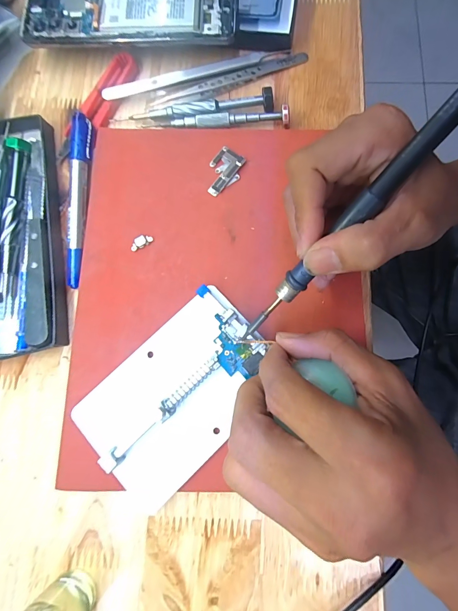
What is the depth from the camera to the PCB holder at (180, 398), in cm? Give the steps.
Edge pixels: (98, 465), (247, 321)
True span across the view ≈ 12.9 cm
Span in pixels = √((247 − 98)² + (465 − 321)²) = 207 px
Focal length ≈ 300 px
Distance = focal length × true span / span in pixels = 300 × 12.9 / 207 = 18.7 cm
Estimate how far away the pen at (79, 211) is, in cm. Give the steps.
Edge pixels: (80, 111), (75, 289)
True span across the view ≈ 12.8 cm
Span in pixels = √((80 − 75)² + (289 − 111)²) = 178 px
Distance = focal length × true span / span in pixels = 300 × 12.8 / 178 = 21.6 cm
